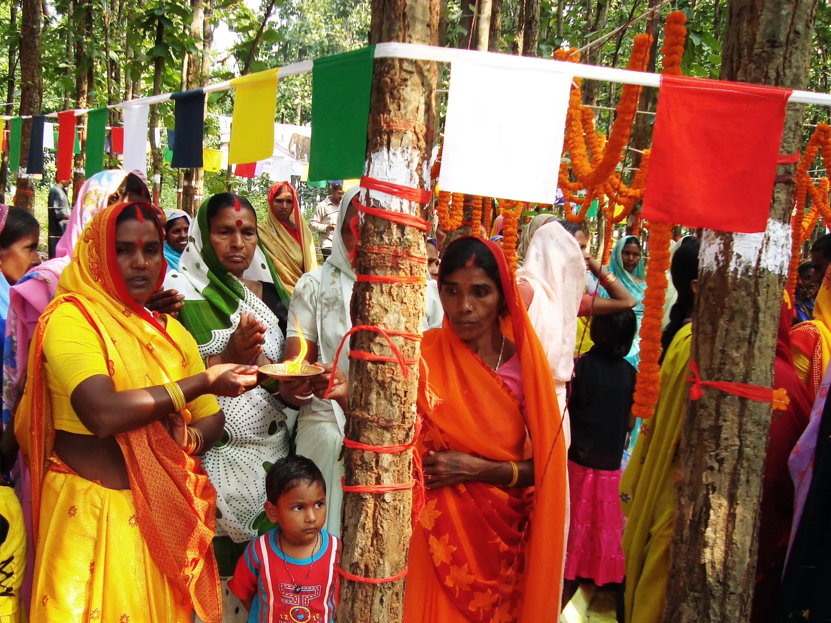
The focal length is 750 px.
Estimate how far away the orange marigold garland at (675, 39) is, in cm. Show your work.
Edges: (677, 10), (669, 74)
Physical size ~ 21.8 cm
Size in pixels = sqrt((677 - 669)**2 + (74 - 10)**2) = 64 px
Depth = focal length * physical size / size in pixels = 750 * 21.8 / 64 = 255.5 cm
